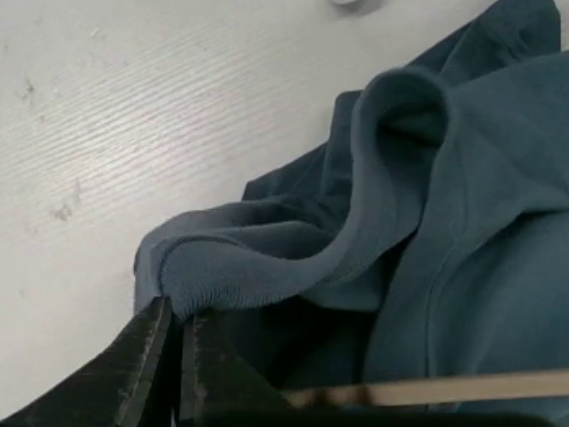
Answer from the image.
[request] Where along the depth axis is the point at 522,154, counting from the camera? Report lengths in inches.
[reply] 12.3in or so.
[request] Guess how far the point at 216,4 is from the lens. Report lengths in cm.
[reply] That's 42.3cm.
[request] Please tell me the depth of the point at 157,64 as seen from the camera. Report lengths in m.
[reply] Maybe 0.424m.
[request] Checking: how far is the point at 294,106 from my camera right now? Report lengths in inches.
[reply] Maybe 16.6in.
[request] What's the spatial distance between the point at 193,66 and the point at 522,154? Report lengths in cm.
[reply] Somewhere around 21.5cm.
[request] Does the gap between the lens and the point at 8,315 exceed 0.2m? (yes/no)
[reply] Yes.
